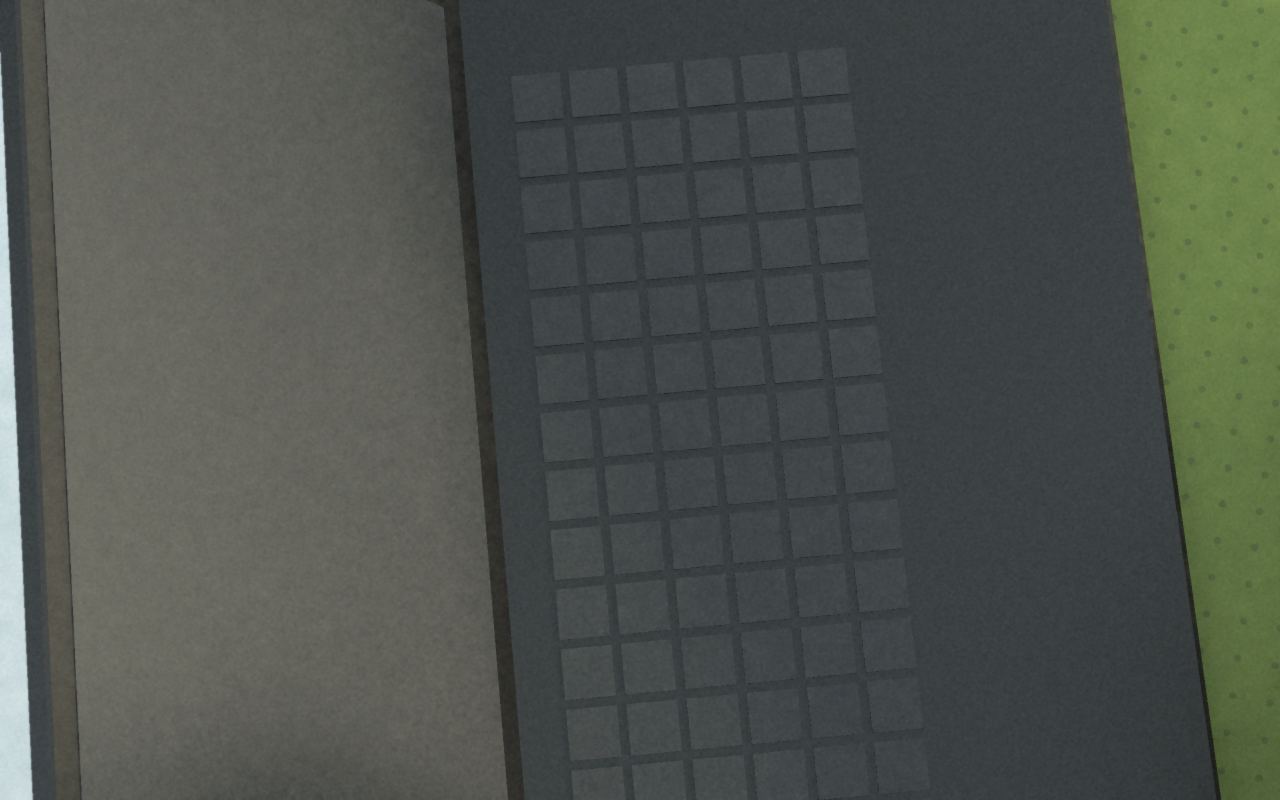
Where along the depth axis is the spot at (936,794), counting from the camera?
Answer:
29.5 inches
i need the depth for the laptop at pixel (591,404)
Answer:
30.4 inches
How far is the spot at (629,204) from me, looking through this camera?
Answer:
30.9 inches
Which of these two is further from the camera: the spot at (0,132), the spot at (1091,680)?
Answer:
The spot at (0,132)
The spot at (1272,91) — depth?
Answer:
31.8 inches
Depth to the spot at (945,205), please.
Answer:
31.0 inches
